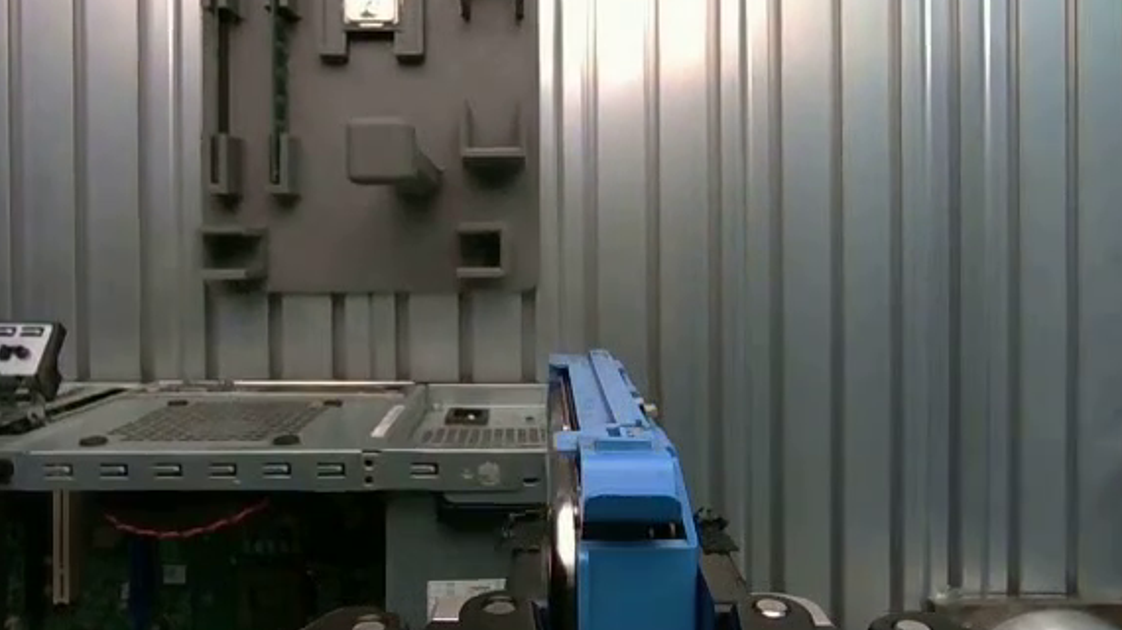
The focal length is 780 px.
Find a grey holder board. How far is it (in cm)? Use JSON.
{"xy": [371, 136], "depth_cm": 34.3}
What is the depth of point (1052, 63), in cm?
50.6
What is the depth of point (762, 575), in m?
0.498
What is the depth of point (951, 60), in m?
0.505
